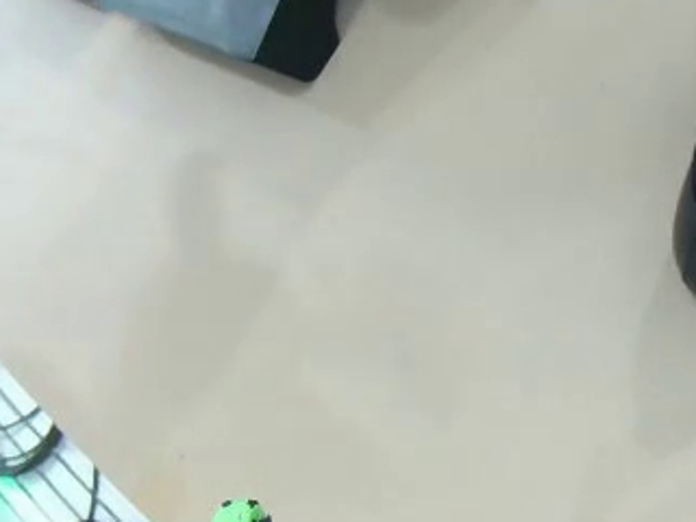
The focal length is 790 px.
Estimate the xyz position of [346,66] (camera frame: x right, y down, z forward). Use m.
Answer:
(-0.003, -0.139, 0.554)

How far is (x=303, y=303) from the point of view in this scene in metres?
0.506

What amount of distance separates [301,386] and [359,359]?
0.043 metres

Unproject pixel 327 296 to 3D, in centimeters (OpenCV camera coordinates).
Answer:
(-1.3, 2.2, 49.8)

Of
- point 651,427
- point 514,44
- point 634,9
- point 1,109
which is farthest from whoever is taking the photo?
point 1,109

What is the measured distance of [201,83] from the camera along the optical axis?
62.0cm

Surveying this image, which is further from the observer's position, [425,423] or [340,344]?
[340,344]

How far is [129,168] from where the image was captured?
62.8 cm

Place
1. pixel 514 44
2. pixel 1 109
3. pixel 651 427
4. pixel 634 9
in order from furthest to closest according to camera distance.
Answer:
pixel 1 109 > pixel 514 44 > pixel 634 9 > pixel 651 427

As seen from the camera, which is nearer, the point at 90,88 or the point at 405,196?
the point at 405,196

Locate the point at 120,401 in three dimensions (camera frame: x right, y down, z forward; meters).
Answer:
(-0.168, 0.099, 0.556)

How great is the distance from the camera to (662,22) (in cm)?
45.0

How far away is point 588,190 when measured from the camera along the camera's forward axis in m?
0.438

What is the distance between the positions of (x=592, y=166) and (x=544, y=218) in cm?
4.2

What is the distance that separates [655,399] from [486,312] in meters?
0.110

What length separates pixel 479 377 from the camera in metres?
0.434

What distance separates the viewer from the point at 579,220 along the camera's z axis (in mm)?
435

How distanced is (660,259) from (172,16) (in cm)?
39.4

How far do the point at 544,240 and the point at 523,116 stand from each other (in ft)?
0.278

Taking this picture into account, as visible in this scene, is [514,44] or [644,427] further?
[514,44]

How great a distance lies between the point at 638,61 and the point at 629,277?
0.140m

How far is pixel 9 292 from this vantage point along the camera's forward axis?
2.159ft

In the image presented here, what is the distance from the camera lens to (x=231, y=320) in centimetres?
52.8
